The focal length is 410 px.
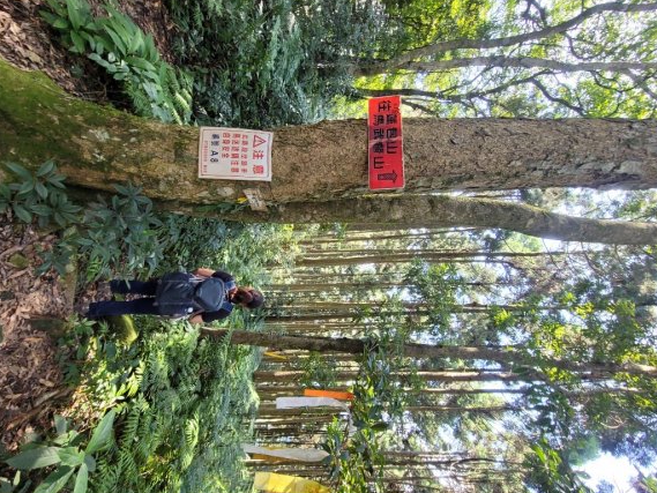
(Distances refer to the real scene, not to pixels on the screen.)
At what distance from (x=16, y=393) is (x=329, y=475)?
286cm

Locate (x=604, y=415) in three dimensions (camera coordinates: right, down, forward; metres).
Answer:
(3.24, 1.98, 4.88)

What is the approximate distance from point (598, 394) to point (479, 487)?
7.20 meters

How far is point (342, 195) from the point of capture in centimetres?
299

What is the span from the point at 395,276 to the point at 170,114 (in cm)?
858

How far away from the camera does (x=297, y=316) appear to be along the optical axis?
33.6 feet

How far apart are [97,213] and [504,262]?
350 inches

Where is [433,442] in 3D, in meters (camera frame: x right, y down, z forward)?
(3.08, 5.76, 12.12)

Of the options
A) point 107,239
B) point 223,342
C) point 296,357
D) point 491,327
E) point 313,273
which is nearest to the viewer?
point 107,239

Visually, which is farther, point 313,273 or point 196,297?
point 313,273

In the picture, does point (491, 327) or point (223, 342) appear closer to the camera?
point (223, 342)

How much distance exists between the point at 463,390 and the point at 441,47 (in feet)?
21.6

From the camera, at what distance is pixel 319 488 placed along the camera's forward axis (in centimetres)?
470

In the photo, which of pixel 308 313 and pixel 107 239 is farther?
pixel 308 313

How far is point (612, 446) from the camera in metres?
5.99

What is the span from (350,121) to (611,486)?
19.9ft

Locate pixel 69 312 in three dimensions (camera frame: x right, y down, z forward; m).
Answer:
(-2.06, 0.52, 3.25)

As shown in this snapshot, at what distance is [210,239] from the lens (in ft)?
17.6

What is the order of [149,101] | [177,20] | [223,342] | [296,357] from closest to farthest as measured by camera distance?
[149,101]
[177,20]
[223,342]
[296,357]

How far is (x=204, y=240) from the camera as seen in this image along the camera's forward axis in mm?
5300

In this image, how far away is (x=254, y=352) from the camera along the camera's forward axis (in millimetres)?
8437

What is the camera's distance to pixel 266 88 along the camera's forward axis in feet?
19.2

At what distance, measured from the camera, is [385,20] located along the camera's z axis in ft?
26.6
